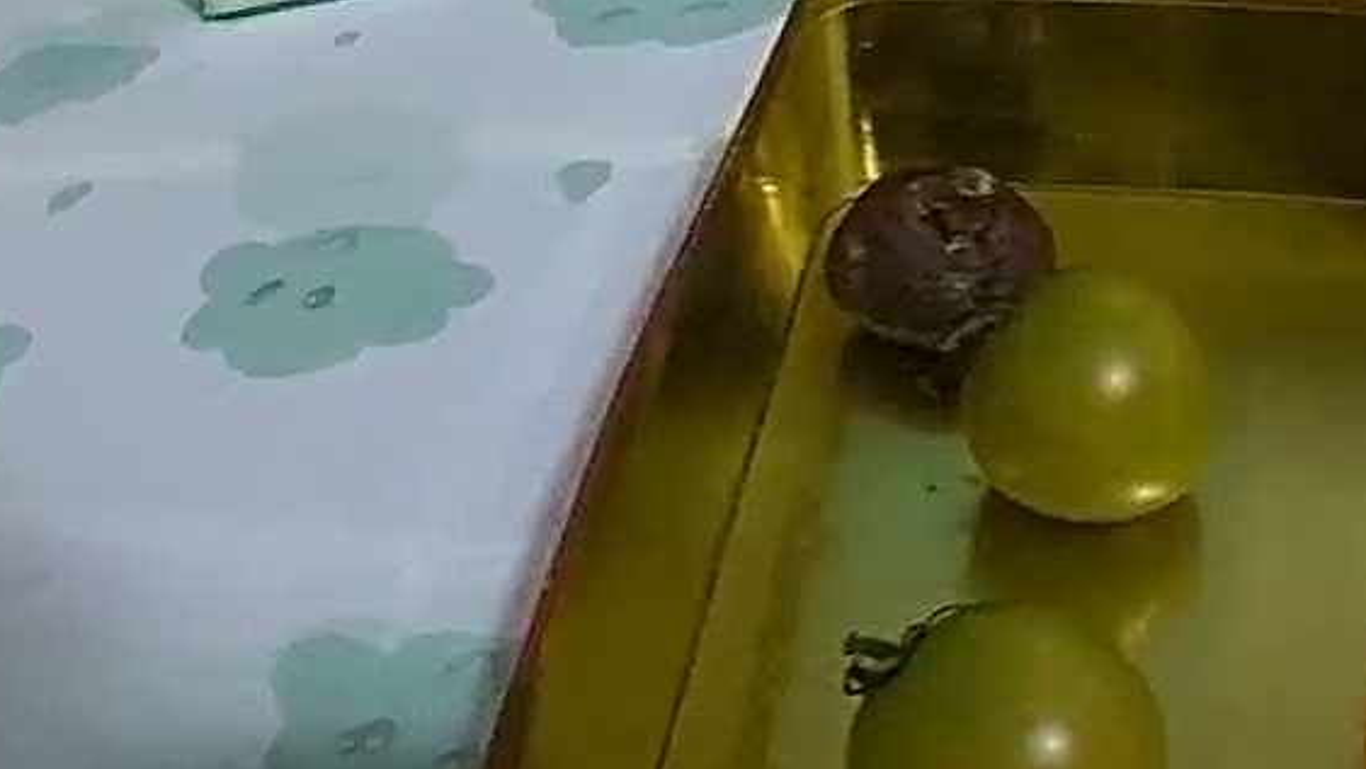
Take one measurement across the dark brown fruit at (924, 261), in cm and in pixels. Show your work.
Actual span ≈ 3.4 cm
Edge pixels: (855, 325), (1011, 183)
Apparent span = sqrt((1011 - 855)^2 + (325 - 183)^2) = 211 px
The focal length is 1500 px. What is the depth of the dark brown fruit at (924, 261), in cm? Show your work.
Distance = focal length * actual span / apparent span = 1500 * 3.4 / 211 = 24.2 cm
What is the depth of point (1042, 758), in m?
0.157
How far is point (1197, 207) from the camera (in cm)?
26.2
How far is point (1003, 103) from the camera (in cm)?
25.2
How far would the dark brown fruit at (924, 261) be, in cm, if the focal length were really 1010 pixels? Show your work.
Distance = focal length * actual span / apparent span = 1010 * 3.4 / 211 = 16.3 cm
